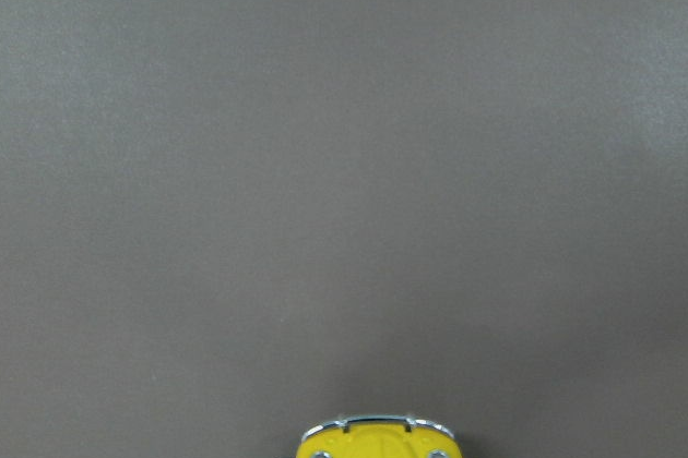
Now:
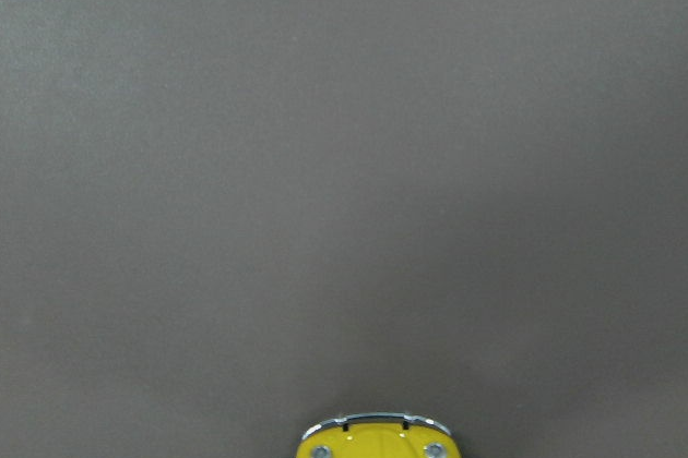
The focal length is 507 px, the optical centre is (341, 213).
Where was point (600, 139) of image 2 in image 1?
[610, 410]
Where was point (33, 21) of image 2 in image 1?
[23, 309]
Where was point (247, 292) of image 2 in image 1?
out of view
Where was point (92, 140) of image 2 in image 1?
[87, 434]
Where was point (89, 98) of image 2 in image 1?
[81, 390]
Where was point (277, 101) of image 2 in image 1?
[268, 385]
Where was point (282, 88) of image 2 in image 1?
[272, 370]
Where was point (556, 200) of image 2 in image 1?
out of view
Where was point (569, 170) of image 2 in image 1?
[577, 448]
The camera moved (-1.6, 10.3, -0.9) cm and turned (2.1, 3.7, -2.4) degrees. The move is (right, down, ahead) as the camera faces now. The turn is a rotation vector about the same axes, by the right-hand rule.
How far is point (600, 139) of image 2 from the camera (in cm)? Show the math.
Same point in image 1: (610, 410)
Lens distortion: small
With the camera's turn undone = (610, 410) rotated by (-2.1, -3.7, 2.4) degrees = (564, 436)
Shift in y = 436 - 139 = 297 px
Pixels from centre = 436 - 213 = 223 px
Depth = (focal length · move down - pixels from centre · move ahead) / shift = (507 · 10.3 - 223 · (-0.9)) / 297 = (5222.1 - (-200.7)) / 297 = 5422.8 / 297 = 18.3 cm
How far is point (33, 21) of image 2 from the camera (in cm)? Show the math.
Same point in image 1: (23, 309)
Lens distortion: small
With the camera's turn undone = (23, 309) rotated by (-2.1, -3.7, 2.4) degrees = (-32, 318)
Shift in y = 318 - 21 = 297 px
Pixels from centre = 318 - 213 = 105 px
Depth = (focal length · move down - pixels from centre · move ahead) / shift = (507 · 10.3 - 105 · (-0.9)) / 297 = (5222.1 - (-94.5)) / 297 = 5316.6 / 297 = 17.9 cm
